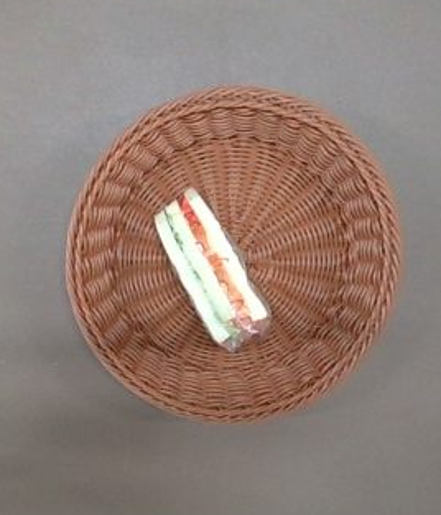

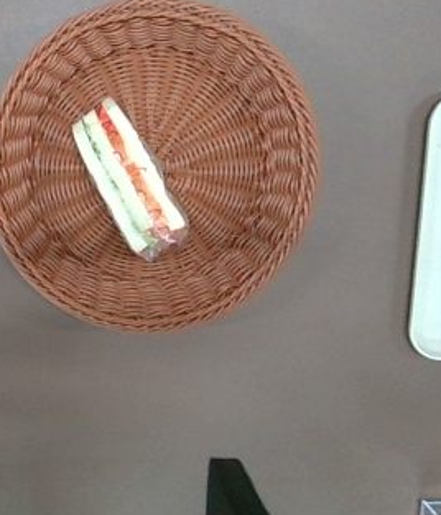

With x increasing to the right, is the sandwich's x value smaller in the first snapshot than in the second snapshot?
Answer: no
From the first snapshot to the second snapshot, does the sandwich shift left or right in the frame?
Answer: left
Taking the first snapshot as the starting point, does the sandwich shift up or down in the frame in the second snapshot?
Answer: up
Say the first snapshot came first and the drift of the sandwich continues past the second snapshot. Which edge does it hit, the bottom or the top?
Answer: the top
